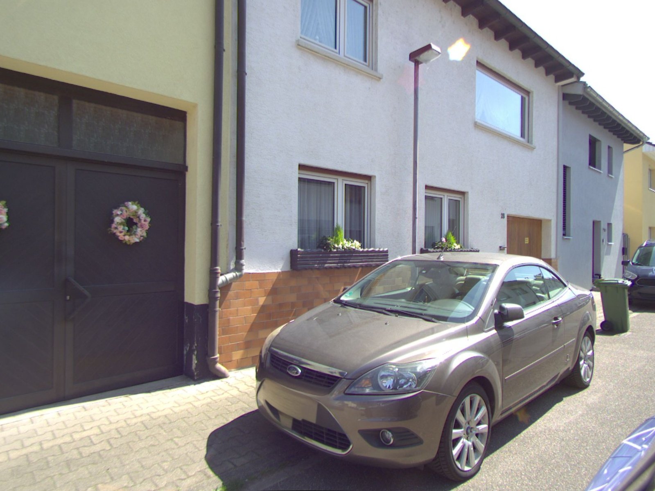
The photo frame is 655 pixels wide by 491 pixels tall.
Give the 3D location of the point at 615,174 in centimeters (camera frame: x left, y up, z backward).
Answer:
(-1093, 259, -1596)

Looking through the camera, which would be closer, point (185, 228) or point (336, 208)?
point (185, 228)

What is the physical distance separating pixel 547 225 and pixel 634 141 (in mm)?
11327

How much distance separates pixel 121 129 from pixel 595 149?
1602 cm

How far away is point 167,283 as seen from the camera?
4.48 m

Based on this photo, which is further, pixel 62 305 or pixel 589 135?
pixel 589 135

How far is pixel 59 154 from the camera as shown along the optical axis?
12.3ft

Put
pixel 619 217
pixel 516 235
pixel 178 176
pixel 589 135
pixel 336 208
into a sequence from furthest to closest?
1. pixel 619 217
2. pixel 589 135
3. pixel 516 235
4. pixel 336 208
5. pixel 178 176

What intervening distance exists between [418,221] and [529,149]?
16.5 ft

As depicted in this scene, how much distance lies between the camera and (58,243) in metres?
3.77

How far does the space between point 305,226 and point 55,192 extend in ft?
10.5

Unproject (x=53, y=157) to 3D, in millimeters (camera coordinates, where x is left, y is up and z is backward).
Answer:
(2584, 800, -3704)

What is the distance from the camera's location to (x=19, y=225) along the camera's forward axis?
11.6 ft

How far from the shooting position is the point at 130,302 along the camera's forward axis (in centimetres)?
420

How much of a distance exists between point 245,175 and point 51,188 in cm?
195

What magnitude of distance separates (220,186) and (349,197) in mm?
2755

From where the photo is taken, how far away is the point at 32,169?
3572 millimetres

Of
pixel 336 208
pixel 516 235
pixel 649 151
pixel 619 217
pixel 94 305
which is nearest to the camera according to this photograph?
pixel 94 305

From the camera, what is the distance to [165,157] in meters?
4.47

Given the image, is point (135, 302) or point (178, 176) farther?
point (178, 176)

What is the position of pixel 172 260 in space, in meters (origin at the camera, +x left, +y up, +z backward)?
(1.77, -0.17, -4.55)

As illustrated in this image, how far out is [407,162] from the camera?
703 centimetres

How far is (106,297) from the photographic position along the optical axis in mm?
4055
